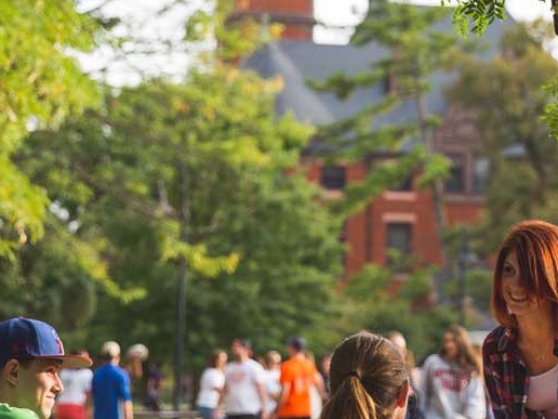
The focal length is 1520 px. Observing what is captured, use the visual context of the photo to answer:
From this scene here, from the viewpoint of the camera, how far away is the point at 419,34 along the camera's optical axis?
57.3 m

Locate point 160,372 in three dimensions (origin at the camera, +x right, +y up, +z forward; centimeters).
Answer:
(-516, -714, 6696)

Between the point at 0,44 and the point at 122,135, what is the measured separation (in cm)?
1726

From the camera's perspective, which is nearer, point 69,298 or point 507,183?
point 69,298

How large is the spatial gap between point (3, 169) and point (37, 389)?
9.66 meters

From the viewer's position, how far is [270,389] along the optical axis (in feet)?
90.9

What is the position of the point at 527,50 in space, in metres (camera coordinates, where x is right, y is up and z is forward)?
(9.47, 6.07, 57.53)

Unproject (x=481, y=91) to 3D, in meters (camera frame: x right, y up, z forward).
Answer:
(7.90, 4.60, 58.89)

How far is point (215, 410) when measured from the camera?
25207 mm

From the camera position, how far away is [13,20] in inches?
513

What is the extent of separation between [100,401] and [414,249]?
58.8 meters

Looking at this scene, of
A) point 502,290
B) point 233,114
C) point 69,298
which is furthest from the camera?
point 69,298

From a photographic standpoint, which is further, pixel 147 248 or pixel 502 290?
pixel 147 248

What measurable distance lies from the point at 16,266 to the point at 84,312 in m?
7.07

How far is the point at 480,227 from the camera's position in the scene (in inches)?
2340

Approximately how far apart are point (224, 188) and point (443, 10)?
39183 mm

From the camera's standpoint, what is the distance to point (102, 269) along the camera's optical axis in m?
27.7

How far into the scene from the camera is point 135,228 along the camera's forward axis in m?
47.2

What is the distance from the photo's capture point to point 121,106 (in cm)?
2698

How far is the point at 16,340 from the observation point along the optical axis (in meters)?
4.66

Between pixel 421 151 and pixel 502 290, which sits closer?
pixel 502 290

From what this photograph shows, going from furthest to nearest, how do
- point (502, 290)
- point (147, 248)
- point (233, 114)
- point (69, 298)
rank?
1. point (147, 248)
2. point (69, 298)
3. point (233, 114)
4. point (502, 290)

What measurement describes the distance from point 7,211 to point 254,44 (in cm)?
1598
